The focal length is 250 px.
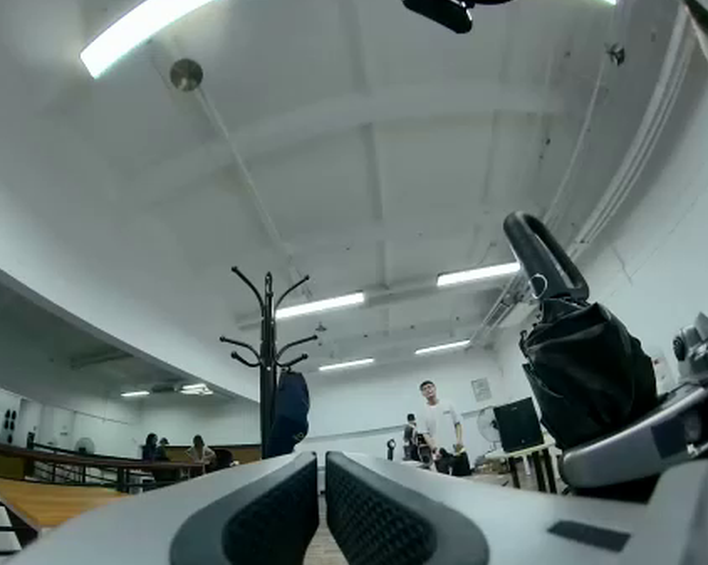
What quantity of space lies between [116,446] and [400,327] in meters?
7.498

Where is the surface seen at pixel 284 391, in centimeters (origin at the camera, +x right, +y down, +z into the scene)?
(-20.4, 32.1, 68.0)

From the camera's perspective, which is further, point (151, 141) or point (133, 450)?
point (133, 450)

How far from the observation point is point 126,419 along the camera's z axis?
4179 millimetres

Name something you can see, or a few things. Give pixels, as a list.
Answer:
- pegs [265, 295]

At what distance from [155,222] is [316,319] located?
10.817ft

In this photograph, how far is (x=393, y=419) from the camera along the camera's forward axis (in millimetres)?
5845

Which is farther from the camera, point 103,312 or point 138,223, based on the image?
point 138,223

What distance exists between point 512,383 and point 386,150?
656.9 centimetres

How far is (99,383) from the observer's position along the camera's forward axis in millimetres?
3940

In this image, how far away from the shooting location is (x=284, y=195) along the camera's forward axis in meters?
3.090

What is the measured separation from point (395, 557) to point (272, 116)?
3049mm

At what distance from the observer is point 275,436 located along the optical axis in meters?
0.611

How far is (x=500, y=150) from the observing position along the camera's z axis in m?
3.093

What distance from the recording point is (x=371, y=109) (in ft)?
8.281

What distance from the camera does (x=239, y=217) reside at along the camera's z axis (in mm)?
3133

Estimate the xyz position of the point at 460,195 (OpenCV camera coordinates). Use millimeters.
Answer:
(1533, -1279, 3578)

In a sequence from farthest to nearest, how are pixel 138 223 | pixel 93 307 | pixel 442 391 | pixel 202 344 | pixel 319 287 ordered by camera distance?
pixel 442 391, pixel 319 287, pixel 202 344, pixel 138 223, pixel 93 307
